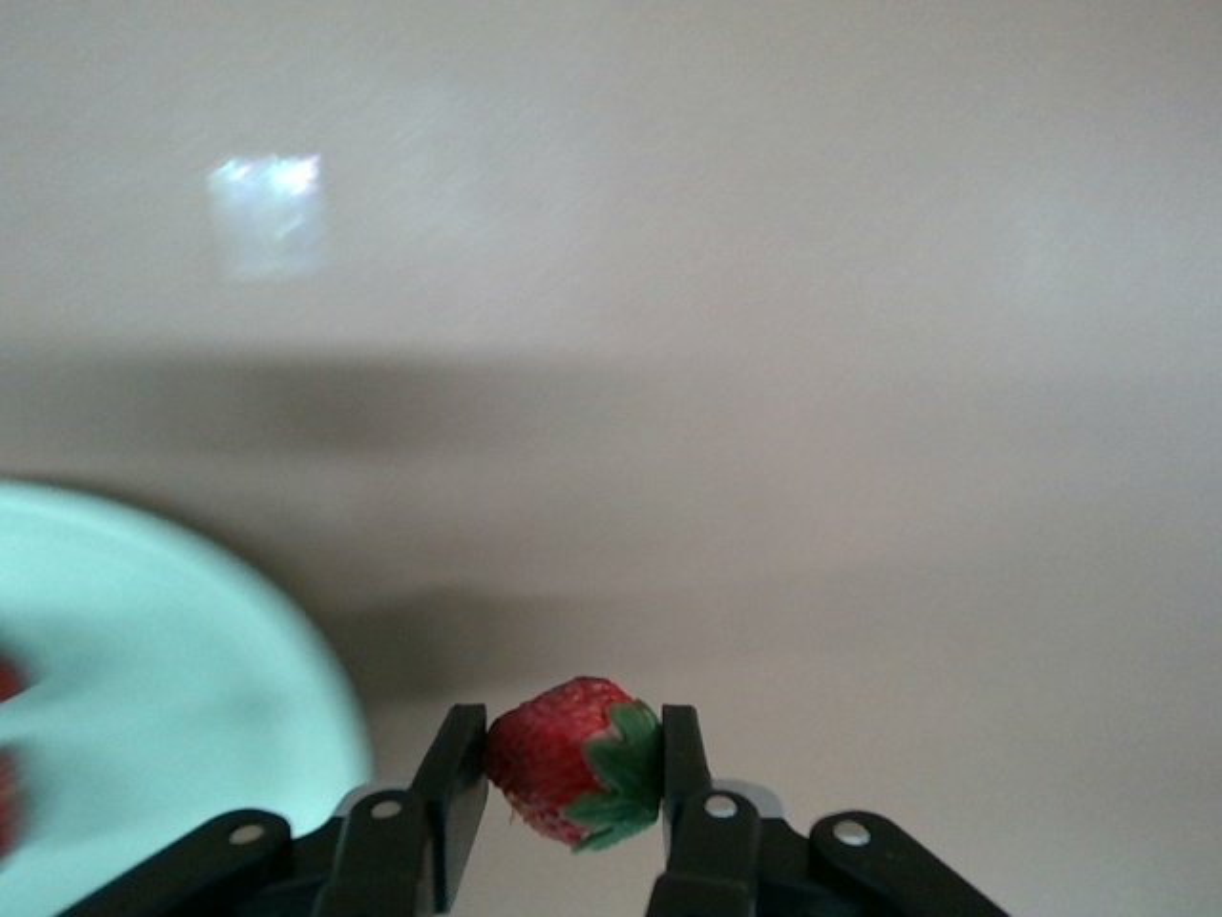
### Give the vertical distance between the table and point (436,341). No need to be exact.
0 inches.

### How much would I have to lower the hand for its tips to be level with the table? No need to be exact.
4 inches.

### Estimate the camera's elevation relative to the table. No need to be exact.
9 inches.

